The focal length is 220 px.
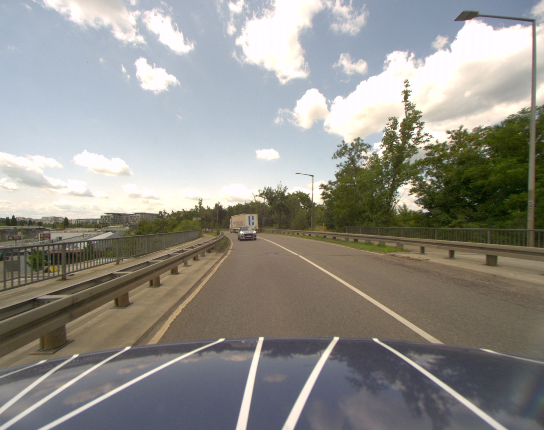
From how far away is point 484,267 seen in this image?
7184 millimetres

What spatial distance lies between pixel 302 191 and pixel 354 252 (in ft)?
190

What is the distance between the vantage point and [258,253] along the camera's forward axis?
13.4 meters

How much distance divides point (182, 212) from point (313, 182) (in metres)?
56.6

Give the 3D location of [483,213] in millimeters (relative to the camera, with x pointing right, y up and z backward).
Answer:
(12443, 46, -13778)

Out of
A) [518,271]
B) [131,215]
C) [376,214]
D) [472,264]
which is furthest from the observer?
[131,215]

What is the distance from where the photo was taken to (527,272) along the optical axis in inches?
251

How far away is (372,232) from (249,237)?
11374 mm

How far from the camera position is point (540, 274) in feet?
20.2

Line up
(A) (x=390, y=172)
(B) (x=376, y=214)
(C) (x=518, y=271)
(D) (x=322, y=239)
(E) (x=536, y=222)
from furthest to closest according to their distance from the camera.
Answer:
(D) (x=322, y=239) → (B) (x=376, y=214) → (A) (x=390, y=172) → (E) (x=536, y=222) → (C) (x=518, y=271)

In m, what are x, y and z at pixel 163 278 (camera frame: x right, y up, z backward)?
(-2.50, -1.47, -4.93)

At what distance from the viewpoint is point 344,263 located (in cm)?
900

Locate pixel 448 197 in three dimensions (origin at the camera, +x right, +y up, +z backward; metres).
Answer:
(11.50, 1.11, -15.19)

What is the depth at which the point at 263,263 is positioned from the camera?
9.42 m

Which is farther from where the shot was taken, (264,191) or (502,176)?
(264,191)

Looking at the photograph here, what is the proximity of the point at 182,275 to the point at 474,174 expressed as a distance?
47.0 ft

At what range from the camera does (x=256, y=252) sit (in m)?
13.6

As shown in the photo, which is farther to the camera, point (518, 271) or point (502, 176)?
point (502, 176)

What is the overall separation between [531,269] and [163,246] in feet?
48.8

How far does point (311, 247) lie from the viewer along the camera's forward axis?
15.0m

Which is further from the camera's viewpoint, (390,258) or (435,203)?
(435,203)

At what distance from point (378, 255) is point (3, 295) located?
42.0 ft

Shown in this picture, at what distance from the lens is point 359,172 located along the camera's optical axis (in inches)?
830
